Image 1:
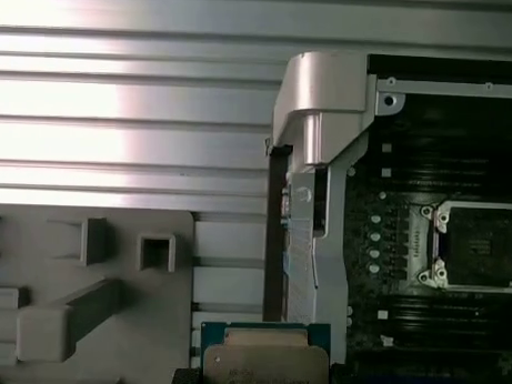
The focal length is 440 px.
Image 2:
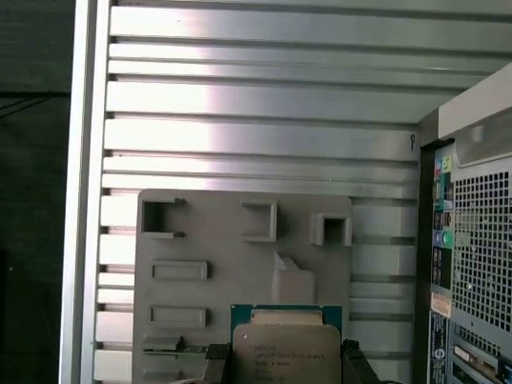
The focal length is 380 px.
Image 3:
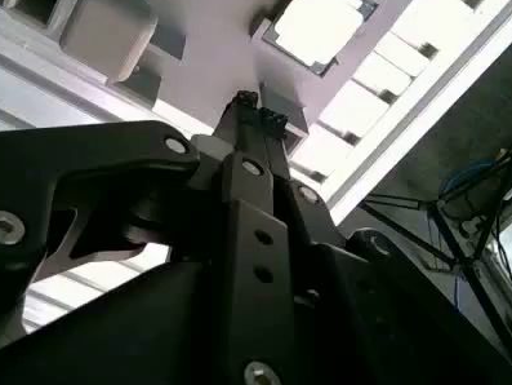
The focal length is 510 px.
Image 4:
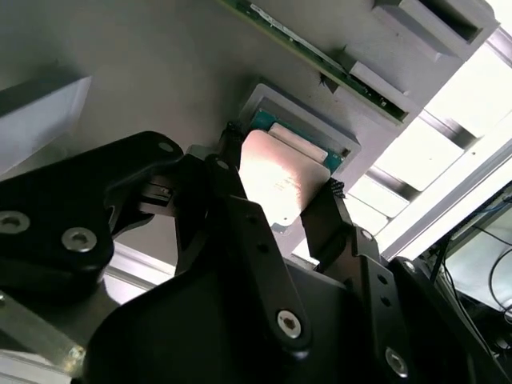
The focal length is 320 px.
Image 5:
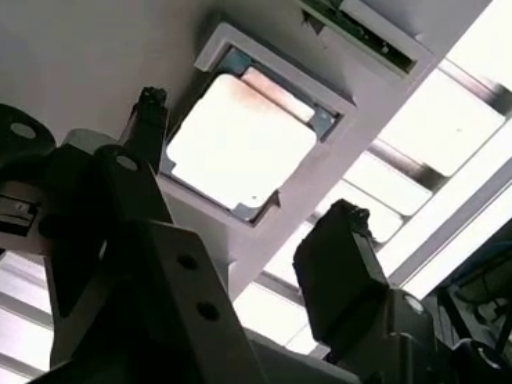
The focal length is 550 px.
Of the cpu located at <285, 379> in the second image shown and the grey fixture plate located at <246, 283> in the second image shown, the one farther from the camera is the grey fixture plate.
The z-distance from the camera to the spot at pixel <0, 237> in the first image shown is 37.2 cm.
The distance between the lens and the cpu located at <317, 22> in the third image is 30.9 cm.
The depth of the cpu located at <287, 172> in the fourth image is 14.1 cm.
